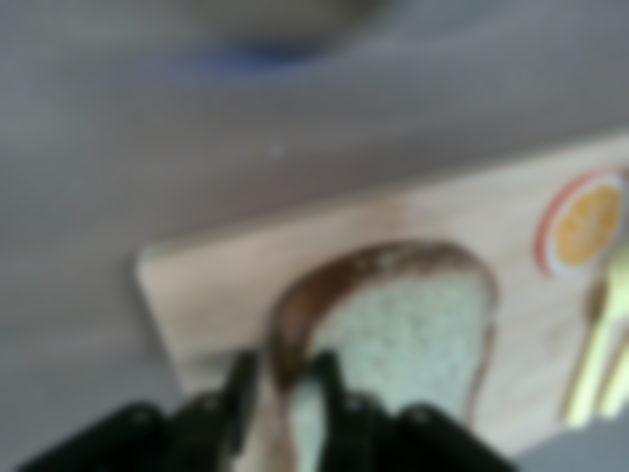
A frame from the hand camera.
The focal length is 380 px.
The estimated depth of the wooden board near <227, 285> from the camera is 145 millimetres.
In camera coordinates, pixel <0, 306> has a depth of 134 millimetres.
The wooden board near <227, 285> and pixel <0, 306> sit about 79 millimetres from each other.
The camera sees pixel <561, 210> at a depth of 185 millimetres.
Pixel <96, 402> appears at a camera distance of 162 millimetres.
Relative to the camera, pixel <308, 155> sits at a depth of 150 millimetres.
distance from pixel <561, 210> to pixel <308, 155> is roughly 130 millimetres
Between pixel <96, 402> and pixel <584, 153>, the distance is 249 millimetres.
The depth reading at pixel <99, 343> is 152 millimetres.
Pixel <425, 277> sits 148 millimetres from the camera.
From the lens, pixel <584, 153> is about 180 millimetres away.
